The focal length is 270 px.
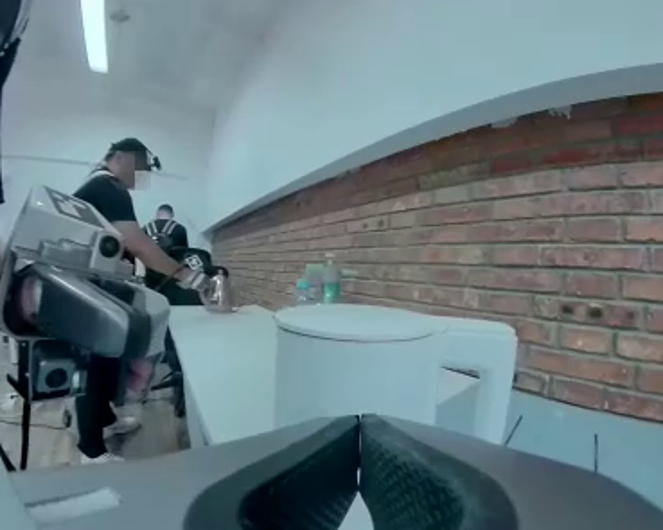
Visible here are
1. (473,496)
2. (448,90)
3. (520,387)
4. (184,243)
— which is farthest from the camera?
(184,243)

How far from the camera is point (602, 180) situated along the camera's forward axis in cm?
39.8

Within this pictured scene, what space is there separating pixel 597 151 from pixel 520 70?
0.247m

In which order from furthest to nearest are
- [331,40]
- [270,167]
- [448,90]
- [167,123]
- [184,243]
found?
[167,123] → [184,243] → [270,167] → [331,40] → [448,90]

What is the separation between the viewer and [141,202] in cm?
302.9

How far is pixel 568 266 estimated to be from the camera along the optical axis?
17.92 inches

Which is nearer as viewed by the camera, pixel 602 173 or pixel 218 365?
pixel 602 173

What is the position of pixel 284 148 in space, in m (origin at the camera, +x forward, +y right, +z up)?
(1.379, -0.252, 0.613)

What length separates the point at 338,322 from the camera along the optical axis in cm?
19.7

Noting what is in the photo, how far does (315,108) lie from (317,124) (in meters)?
0.098

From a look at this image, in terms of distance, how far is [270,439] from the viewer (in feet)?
0.270

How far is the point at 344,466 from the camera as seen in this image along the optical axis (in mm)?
87

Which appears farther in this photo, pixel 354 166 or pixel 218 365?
pixel 354 166

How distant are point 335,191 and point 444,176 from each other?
0.571 metres

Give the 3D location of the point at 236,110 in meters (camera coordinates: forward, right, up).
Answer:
(2.466, -0.961, 1.519)

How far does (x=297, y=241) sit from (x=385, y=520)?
142.7 cm

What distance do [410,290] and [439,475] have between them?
79.5cm

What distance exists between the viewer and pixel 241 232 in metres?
2.383

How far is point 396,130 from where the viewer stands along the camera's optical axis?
0.739 metres

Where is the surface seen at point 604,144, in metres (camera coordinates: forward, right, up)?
(0.389, 0.578, 0.276)

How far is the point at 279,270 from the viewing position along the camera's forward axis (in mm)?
1644

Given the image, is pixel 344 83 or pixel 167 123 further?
pixel 167 123

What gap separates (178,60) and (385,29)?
275.7cm
